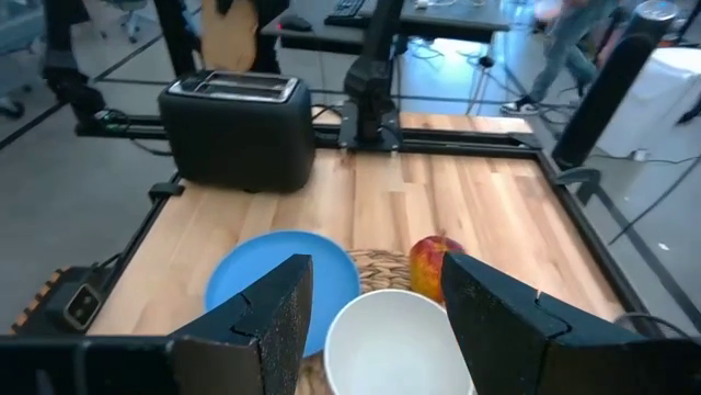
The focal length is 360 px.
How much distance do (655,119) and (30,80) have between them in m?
4.413

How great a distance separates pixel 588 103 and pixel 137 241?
1689 mm

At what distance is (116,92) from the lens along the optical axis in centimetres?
274.5

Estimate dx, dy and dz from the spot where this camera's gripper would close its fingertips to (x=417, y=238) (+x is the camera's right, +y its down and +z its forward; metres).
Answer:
(0.106, 0.046, 0.484)

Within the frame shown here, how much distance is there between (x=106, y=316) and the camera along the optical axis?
1.512 feet

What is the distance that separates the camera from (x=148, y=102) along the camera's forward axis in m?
2.655

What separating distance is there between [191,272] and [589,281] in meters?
0.603

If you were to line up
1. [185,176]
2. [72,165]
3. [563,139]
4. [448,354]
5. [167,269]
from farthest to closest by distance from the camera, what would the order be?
[72,165] → [563,139] → [185,176] → [167,269] → [448,354]

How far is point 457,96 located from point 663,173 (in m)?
1.494

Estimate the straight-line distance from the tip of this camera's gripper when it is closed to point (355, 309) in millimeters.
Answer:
304

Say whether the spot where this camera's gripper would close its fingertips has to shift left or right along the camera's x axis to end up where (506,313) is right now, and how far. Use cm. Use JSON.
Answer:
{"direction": "right", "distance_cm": 2.2}

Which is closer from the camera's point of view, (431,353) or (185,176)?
(431,353)

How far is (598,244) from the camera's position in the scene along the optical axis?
0.581 m

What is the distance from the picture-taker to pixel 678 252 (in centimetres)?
179.3

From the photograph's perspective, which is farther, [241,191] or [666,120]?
[666,120]

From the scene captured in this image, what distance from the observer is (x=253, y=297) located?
72 millimetres

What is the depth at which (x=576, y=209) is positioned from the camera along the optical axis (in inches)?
25.41

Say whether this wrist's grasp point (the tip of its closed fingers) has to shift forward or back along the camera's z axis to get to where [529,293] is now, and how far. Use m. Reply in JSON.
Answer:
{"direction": "back", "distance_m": 0.033}

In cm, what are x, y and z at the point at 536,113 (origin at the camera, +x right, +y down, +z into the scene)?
(152.8, -69.8, 287.4)

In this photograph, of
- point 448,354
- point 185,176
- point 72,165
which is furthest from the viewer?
point 72,165

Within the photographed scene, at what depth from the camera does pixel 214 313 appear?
0.066 m

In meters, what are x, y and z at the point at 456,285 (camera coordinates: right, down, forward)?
(0.029, 0.023, 0.096)

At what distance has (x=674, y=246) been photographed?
182.4 cm

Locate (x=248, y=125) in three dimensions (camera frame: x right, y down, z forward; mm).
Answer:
(-156, -116, 557)

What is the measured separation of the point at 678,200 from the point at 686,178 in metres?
0.298

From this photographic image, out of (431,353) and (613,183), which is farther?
(613,183)

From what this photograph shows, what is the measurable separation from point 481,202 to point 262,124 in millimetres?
419
